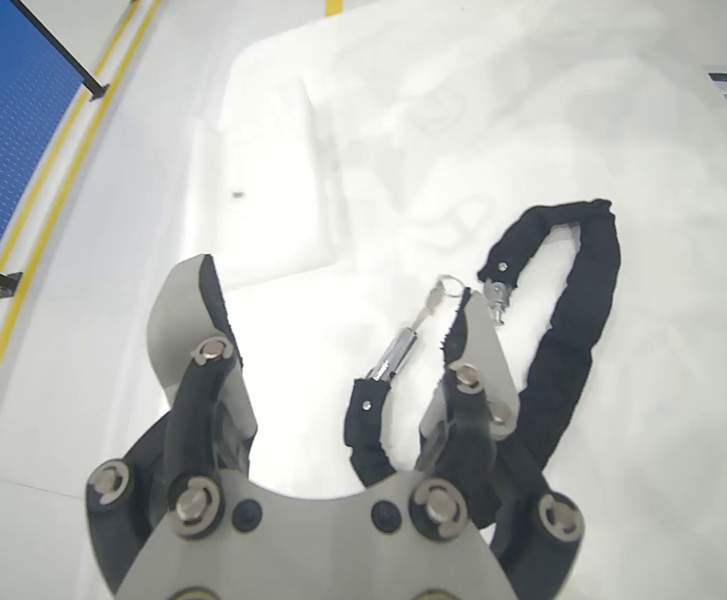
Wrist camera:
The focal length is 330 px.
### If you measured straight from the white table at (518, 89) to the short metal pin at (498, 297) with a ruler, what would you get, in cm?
Around 26.1 centimetres

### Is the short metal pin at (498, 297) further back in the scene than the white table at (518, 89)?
No

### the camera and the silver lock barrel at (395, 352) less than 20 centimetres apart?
No

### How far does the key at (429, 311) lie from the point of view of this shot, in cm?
Around 30.3 centimetres

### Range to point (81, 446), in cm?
Around 99.3 centimetres

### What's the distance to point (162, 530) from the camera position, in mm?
Around 54 millimetres

